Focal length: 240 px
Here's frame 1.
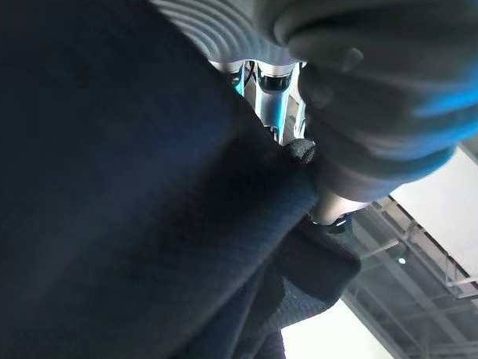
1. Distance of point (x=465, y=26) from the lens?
4.0 centimetres
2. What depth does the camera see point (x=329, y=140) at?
6.7 centimetres
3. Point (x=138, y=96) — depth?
6.7 centimetres
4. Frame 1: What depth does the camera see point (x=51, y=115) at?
5.8 centimetres
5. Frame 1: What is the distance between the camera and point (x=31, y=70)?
3.8 centimetres
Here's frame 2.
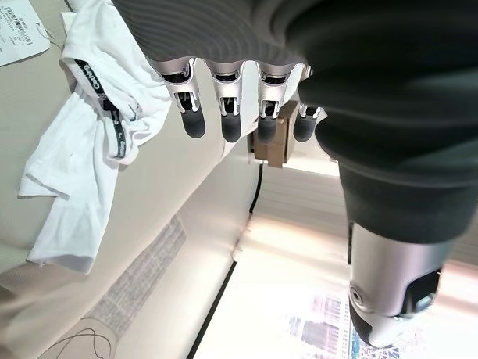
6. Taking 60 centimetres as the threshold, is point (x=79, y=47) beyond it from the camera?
no
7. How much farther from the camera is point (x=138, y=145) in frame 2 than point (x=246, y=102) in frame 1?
33.2 centimetres
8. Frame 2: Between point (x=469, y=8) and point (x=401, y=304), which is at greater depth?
point (x=401, y=304)
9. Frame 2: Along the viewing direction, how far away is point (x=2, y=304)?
36.2 centimetres
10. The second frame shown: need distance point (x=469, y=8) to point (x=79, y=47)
35.1 centimetres
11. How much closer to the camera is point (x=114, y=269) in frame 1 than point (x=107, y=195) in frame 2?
32.6 centimetres
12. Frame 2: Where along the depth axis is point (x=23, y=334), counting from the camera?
41.4 centimetres
